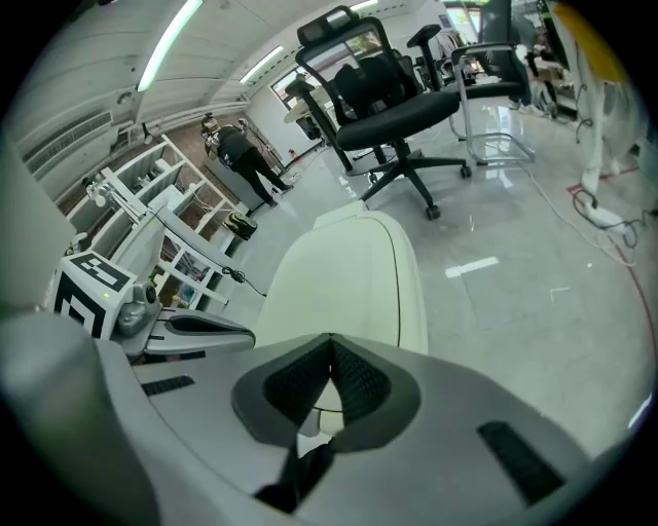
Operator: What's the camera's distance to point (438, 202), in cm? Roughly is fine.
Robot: approx. 64cm
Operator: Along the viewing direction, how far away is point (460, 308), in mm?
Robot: approx. 382mm
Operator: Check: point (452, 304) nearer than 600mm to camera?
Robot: yes
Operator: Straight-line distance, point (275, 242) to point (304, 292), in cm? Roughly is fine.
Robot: approx. 130cm
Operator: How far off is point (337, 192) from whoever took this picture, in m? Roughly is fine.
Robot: approx. 1.29m
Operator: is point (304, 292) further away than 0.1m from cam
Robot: yes
